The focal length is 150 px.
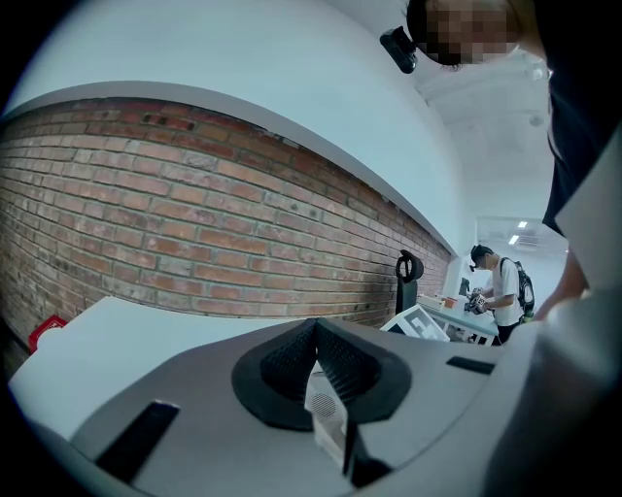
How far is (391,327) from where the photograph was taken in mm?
131

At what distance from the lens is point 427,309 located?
110.2cm

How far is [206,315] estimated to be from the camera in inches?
16.42

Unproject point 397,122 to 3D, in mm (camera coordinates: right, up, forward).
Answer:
(483, 709, 614)

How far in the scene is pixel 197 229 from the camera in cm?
39.1

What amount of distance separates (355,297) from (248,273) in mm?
554

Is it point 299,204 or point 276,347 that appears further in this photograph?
point 299,204

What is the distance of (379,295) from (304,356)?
2.992 ft

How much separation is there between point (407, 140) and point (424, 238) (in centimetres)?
84.8

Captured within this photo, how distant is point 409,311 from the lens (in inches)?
5.62

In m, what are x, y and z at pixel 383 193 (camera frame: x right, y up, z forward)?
(0.370, 0.279, 0.694)

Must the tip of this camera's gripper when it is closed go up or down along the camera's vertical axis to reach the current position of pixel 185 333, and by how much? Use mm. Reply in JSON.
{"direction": "down", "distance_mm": 187}

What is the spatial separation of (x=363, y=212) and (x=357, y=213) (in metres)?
0.050

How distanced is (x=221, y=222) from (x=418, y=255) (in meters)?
1.380

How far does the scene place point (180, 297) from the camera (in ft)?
1.222

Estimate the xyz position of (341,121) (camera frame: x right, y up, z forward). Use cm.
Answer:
(10.9, 46.4, 43.9)

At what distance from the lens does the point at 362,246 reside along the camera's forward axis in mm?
737

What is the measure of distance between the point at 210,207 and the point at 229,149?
210 millimetres

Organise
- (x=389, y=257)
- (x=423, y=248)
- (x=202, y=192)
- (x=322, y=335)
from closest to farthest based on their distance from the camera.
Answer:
(x=322, y=335)
(x=202, y=192)
(x=389, y=257)
(x=423, y=248)

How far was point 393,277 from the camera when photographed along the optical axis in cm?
91.1

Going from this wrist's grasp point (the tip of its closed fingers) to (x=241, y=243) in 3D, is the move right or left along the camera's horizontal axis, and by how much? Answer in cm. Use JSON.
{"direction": "left", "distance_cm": 24.3}

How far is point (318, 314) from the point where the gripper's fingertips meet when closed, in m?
0.593

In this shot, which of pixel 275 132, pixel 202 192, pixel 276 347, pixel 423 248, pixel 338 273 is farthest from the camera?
pixel 423 248

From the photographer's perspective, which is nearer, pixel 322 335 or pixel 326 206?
pixel 322 335

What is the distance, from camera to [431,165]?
86.5 centimetres

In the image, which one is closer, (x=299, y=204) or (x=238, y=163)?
(x=238, y=163)

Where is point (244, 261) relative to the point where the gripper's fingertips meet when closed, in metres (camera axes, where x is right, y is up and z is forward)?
(-0.237, 0.004, 0.362)
